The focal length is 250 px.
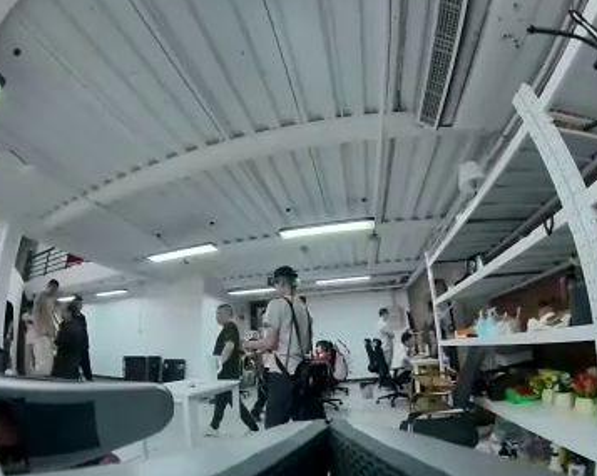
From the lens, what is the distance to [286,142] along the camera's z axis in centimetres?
223.7

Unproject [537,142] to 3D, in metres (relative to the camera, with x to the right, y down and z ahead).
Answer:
(0.929, -0.446, 0.763)

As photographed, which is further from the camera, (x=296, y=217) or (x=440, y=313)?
(x=296, y=217)

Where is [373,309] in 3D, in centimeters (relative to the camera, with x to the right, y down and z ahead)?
(174.2, 163.1, 547.5)

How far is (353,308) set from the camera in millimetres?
5545

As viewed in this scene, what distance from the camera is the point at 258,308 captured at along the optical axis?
5.800 metres

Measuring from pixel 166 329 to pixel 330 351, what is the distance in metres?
3.871

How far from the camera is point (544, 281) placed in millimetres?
1350

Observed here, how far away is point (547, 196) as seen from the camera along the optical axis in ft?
4.056

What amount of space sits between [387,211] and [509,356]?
2566 millimetres

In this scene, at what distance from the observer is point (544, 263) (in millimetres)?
1153

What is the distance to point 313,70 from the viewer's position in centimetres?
179.8

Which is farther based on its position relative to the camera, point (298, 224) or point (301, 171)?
point (298, 224)

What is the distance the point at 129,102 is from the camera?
6.199 ft

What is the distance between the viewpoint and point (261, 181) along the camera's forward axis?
299.5cm

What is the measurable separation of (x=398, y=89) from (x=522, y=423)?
242.4cm

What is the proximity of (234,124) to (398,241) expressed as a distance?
348.8 cm

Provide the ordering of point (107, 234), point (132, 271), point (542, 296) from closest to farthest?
point (542, 296)
point (107, 234)
point (132, 271)

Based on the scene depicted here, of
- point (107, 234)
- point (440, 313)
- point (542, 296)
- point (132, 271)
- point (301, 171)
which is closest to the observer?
point (542, 296)

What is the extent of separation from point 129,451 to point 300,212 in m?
3.604

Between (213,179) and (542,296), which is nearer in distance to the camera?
(542,296)

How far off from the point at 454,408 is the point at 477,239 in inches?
57.76

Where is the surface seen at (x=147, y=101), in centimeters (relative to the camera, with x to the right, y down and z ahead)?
(-122.9, -116.3, 191.3)
